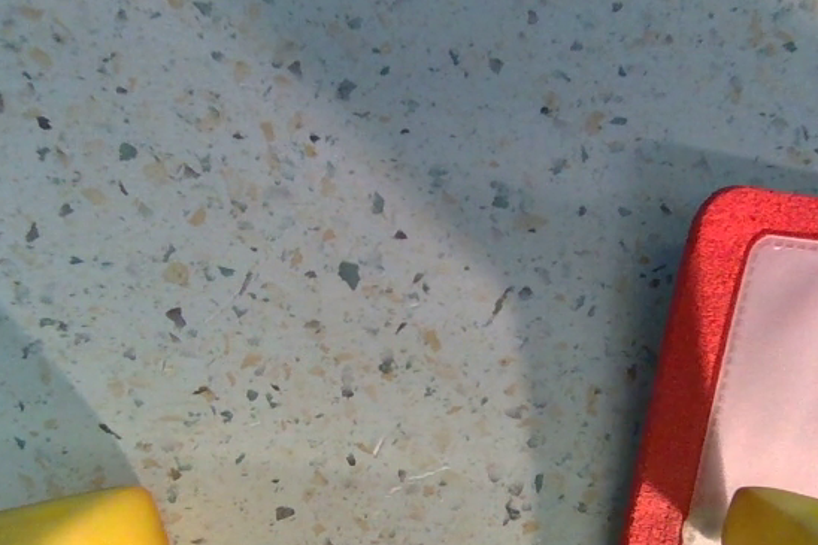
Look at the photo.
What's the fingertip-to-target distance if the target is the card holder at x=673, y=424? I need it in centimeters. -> 4.1 cm
